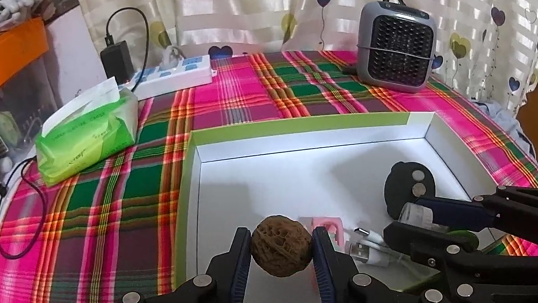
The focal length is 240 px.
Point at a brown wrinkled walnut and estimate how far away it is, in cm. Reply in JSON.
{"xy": [281, 243], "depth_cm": 11.0}
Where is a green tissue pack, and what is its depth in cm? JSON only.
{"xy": [95, 125], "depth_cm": 19.9}
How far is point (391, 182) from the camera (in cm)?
17.1
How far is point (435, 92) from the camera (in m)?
0.341
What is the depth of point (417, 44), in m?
0.264
